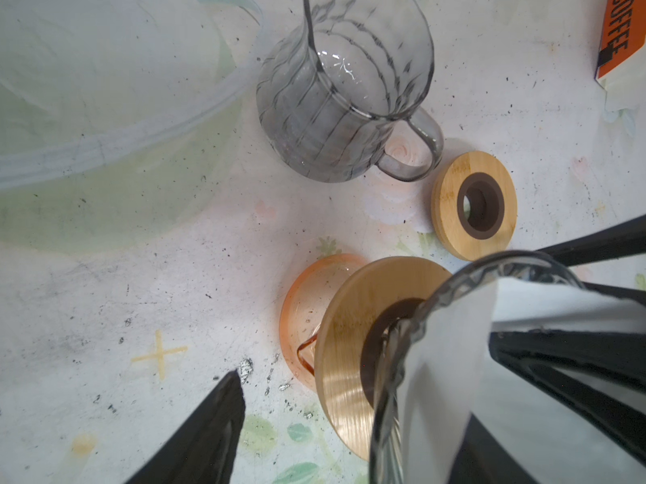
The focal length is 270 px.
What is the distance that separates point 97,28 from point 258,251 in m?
0.175

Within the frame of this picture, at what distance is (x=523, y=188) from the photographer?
312mm

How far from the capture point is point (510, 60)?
0.998ft

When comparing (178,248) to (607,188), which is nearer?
(178,248)

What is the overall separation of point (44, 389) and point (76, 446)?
0.040 metres

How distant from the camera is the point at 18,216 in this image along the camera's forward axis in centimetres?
17.2

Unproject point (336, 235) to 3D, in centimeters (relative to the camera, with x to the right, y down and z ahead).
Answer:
(1.1, -0.6, 23.7)

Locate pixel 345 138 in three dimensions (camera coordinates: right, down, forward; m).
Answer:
(0.014, -0.061, 0.169)

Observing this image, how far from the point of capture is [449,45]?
0.276 m

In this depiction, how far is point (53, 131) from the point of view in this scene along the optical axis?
176mm

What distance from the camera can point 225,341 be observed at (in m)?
0.210

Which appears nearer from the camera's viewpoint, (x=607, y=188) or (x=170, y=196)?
(x=170, y=196)

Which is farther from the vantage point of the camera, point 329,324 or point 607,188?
point 607,188

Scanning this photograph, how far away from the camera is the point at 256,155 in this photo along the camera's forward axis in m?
0.215

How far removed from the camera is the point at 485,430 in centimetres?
6.8

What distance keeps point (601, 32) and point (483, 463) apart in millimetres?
567

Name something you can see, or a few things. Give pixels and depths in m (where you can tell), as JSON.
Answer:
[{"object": "clear glass dripper", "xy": [383, 418]}, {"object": "white coffee filter", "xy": [449, 377], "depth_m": 0.070}, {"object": "wooden collar", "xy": [345, 356], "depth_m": 0.131}]

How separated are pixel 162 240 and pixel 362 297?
0.485ft
